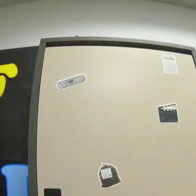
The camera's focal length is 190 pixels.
[INFO] the shoe cabinet at <35, 118> z-depth: 36.2 cm.
[INFO] viewer distance to the point at <53, 70>: 41.2 cm.
[INFO] the point at <155, 5> depth (from camera): 138.8 cm.
[INFO] nearest pick (the cabinet door at <128, 147>, the point at <91, 11>): The cabinet door at <128, 147>.
[INFO] the point at <17, 96>/the point at <169, 34> closer to camera: The point at <17, 96>.
